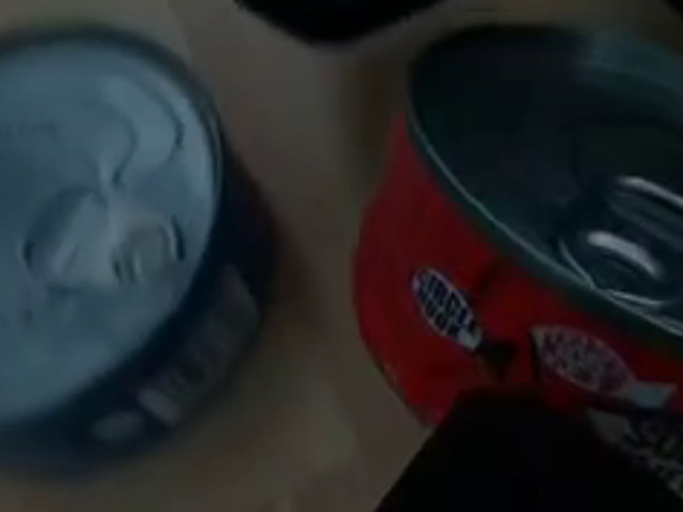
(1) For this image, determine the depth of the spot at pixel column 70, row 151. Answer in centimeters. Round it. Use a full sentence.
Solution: The camera is separated from the spot at pixel column 70, row 151 by 18 centimeters.
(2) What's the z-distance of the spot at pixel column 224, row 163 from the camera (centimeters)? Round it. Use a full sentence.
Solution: From the viewpoint of this photo, the spot at pixel column 224, row 163 is 17 centimeters away.
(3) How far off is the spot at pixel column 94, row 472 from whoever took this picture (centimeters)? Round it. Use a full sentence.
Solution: Looking through the camera, the spot at pixel column 94, row 472 is about 18 centimeters away.
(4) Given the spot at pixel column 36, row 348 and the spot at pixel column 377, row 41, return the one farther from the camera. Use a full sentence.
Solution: Between the spot at pixel column 36, row 348 and the spot at pixel column 377, row 41, the more distant from the lens is the spot at pixel column 377, row 41.
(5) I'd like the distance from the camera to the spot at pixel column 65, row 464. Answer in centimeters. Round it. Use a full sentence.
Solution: The depth of the spot at pixel column 65, row 464 is 17 centimeters.
